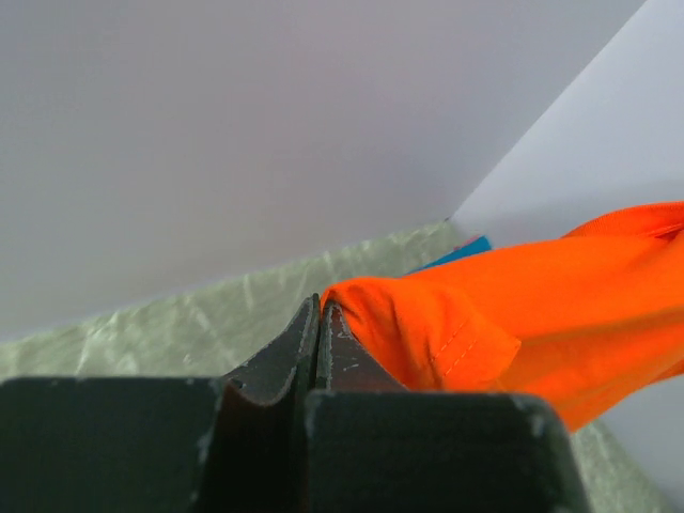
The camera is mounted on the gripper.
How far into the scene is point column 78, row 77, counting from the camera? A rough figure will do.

About 10 in.

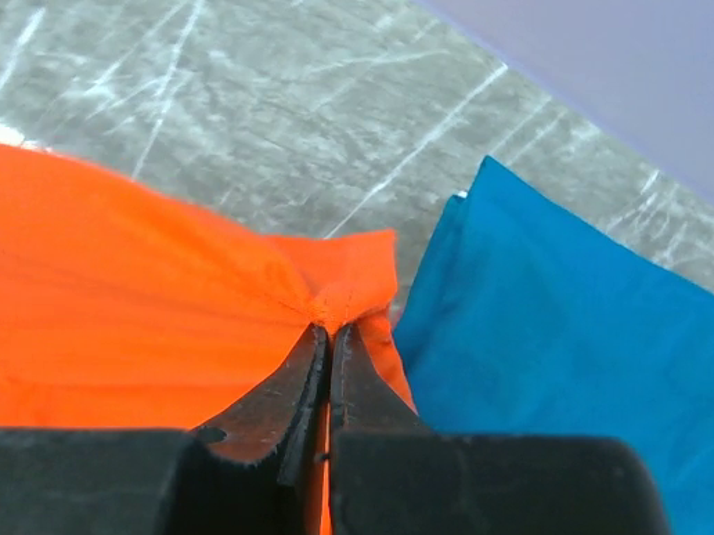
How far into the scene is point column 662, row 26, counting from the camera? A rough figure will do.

About 17 in.

